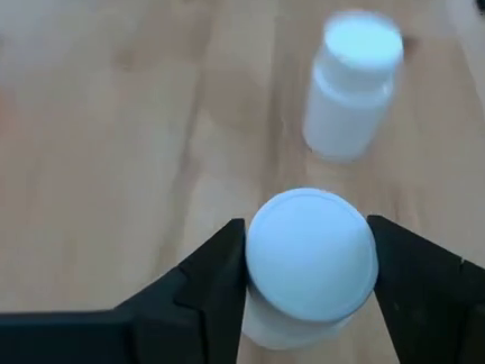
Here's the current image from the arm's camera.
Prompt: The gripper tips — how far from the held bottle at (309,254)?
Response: 0.5 inches

